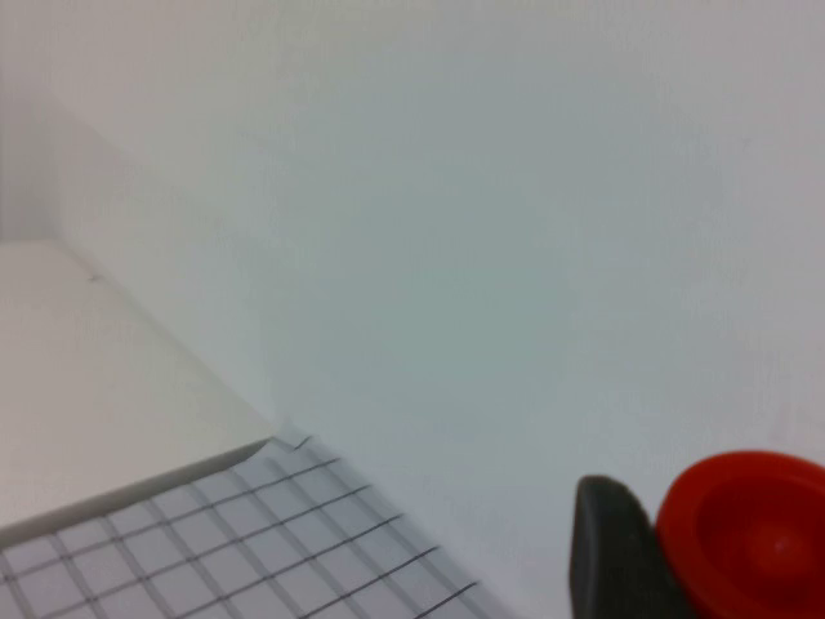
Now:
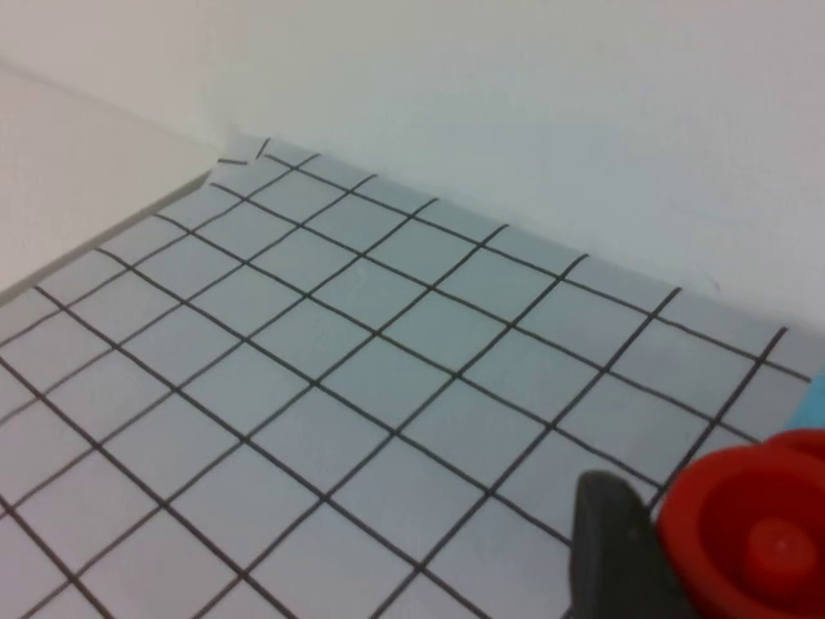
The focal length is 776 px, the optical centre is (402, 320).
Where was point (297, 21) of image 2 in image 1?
[353, 387]
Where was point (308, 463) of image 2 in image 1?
out of view
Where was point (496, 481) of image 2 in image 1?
out of view
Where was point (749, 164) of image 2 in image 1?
hidden
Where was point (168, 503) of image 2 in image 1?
out of view
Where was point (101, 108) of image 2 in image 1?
[201, 371]
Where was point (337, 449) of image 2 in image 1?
out of view
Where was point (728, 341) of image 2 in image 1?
out of view
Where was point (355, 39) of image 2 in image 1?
[383, 411]
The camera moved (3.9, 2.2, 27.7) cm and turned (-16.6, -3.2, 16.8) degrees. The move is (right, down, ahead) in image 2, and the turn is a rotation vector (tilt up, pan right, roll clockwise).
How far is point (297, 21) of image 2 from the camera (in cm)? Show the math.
Match in image 1: (353, 387)
Lens distortion: small
With the camera's turn undone = (353, 387) rotated by (16.6, 3.2, -16.8) degrees = (384, 168)
Disparity in y = 168 - 21 = 147 px
Pixels from centre = 168 - 320 = -152 px
Depth = (focal length * move down - pixels from centre * move ahead) / disparity = (776 * 2.2 - (-152) * 27.7) / 147 = (1707.2 - (-4210.4)) / 147 = 5917.6 / 147 = 40.3 cm
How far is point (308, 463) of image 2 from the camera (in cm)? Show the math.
Match in image 1: out of view, so can't triangulate
Depth ≈ 30.7 cm
